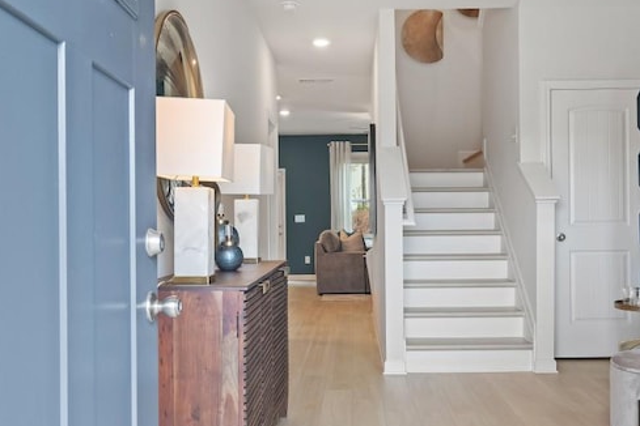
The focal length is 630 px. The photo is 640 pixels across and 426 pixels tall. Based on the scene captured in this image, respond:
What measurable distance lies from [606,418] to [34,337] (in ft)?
10.5

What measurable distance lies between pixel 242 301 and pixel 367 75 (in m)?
5.52

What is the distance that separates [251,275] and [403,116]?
199 inches

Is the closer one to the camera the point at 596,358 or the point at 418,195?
the point at 596,358

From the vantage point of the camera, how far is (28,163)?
753mm

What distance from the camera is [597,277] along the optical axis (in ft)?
15.0

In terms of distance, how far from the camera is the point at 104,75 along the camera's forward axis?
100 centimetres

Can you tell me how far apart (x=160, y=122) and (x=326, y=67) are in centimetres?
487

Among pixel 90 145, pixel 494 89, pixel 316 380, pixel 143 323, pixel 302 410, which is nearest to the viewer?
pixel 90 145

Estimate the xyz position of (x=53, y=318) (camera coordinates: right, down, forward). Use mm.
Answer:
(-341, 135, 814)

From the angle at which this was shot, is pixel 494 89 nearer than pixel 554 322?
No

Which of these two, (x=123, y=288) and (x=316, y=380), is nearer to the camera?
(x=123, y=288)

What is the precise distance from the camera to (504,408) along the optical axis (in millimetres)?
3453

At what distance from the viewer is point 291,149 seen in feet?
39.1

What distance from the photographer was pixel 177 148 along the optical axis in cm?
207

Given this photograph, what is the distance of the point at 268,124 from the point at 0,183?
5.34 metres

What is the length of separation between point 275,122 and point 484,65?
2.18m

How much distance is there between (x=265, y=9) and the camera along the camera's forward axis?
481cm

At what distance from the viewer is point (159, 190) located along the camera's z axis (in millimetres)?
2427

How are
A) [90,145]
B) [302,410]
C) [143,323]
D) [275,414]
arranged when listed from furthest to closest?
[302,410], [275,414], [143,323], [90,145]

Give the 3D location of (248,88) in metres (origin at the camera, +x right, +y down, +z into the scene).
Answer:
(-0.53, -0.92, 4.64)

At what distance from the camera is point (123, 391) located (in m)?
1.08

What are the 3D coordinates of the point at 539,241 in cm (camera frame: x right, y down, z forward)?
(154, 20, 431)
